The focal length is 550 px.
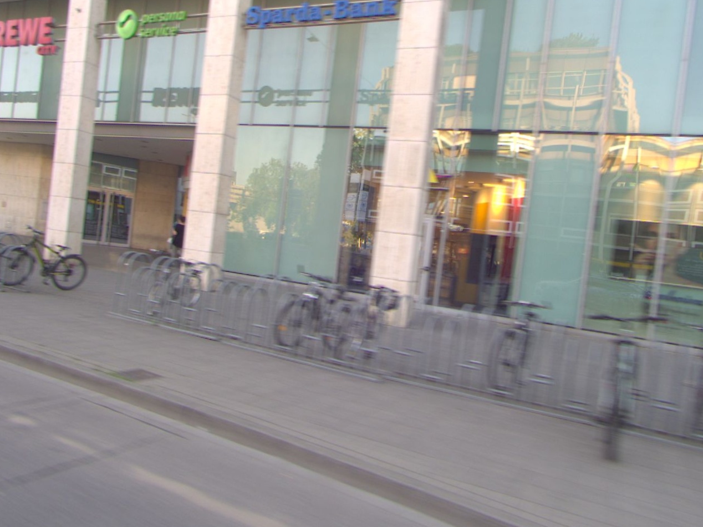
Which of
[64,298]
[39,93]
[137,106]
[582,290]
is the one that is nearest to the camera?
[64,298]

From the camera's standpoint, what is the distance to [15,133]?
22.6 meters

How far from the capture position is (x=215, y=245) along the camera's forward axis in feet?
43.9

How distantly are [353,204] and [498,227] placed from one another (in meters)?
16.6

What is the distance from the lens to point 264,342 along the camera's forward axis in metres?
8.06

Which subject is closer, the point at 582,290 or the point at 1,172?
the point at 582,290

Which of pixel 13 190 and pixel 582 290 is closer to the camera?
pixel 582 290

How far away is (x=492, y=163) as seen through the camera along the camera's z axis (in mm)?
16325

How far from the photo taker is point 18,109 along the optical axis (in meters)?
21.7

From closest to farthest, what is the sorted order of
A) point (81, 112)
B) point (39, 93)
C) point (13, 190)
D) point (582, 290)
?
point (582, 290) → point (81, 112) → point (39, 93) → point (13, 190)

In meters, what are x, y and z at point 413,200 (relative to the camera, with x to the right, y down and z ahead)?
(1.25, -1.20, 10.95)

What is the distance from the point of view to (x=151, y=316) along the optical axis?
9.19m

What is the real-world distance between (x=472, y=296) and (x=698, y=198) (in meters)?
39.0

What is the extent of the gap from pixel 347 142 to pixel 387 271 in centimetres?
548

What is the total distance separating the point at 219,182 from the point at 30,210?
17.2m

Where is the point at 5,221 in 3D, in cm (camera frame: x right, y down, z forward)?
(-1626, -189, 2642)

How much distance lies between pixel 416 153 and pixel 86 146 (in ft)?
32.8

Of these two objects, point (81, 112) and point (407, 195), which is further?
point (81, 112)

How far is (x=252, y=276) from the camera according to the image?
659 inches

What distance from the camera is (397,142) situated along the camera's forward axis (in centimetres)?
1113

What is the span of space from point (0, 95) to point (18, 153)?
14.6 ft

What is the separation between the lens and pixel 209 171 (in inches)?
523

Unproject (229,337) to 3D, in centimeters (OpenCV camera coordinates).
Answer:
(-170, 100, 770)
